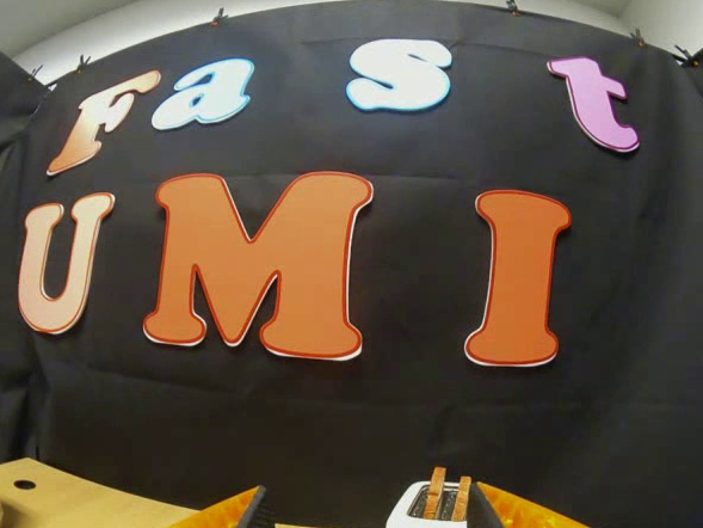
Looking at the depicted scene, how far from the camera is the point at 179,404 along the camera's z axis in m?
0.667

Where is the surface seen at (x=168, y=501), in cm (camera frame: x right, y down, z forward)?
(-42.7, 58.1, 63.5)

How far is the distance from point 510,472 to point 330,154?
0.803 meters

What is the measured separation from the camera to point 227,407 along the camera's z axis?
66.0cm

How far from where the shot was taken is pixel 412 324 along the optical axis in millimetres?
672

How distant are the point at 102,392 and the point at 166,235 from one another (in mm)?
421

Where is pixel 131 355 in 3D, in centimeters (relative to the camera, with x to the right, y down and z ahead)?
(-46.4, 19.7, 68.9)

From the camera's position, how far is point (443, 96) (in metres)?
0.772

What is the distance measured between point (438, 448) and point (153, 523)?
63.6cm

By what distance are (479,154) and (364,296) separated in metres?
0.405

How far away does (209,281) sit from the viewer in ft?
2.285

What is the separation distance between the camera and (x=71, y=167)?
31.49 inches

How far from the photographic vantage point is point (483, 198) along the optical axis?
2.325 feet

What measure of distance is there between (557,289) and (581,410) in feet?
0.926

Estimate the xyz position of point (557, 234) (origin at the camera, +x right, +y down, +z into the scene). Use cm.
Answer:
(40.6, -8.0, 68.5)

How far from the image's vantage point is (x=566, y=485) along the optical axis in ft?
1.889

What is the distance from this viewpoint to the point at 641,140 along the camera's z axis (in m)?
0.714

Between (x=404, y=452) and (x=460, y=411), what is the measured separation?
0.138 meters
